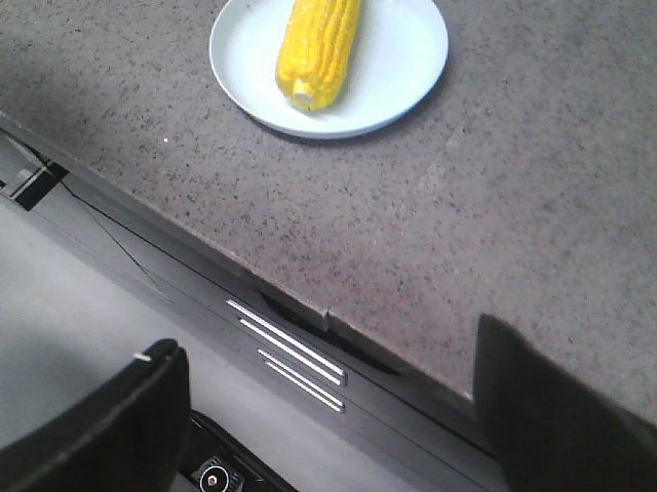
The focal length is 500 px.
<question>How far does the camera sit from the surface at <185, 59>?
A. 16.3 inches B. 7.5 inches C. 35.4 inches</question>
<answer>A.</answer>
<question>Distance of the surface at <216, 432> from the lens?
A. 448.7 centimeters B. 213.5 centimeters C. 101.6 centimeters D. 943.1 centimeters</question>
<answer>C.</answer>
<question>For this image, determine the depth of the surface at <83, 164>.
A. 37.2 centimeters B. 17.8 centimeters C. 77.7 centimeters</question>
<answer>A.</answer>
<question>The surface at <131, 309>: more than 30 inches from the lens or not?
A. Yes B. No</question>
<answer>A.</answer>
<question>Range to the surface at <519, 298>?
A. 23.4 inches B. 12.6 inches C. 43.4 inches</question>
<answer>B.</answer>
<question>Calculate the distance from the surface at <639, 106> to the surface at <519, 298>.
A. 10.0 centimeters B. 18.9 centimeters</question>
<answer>B.</answer>
